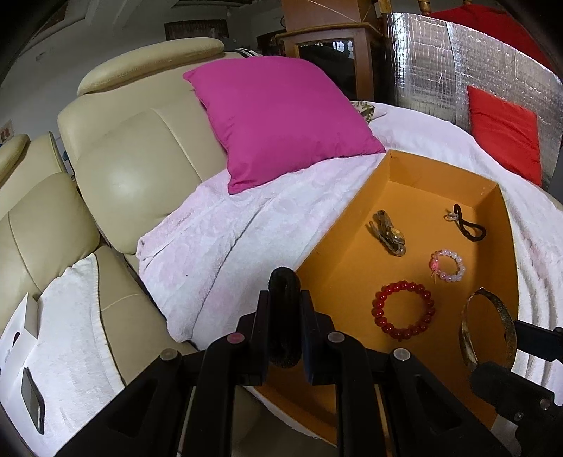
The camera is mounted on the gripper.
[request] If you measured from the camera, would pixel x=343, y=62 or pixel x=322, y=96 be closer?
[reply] pixel x=322, y=96
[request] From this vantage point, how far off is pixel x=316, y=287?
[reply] 0.204 m
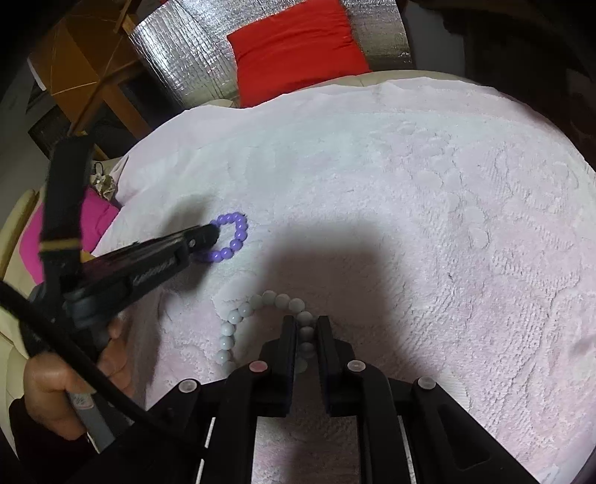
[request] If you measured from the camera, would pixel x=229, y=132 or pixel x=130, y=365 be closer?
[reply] pixel x=130, y=365
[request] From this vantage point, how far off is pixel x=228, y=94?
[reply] 0.742 m
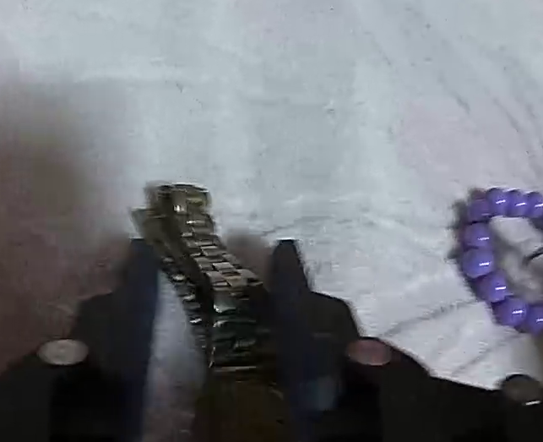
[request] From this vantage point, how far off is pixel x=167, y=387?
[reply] 0.117 m
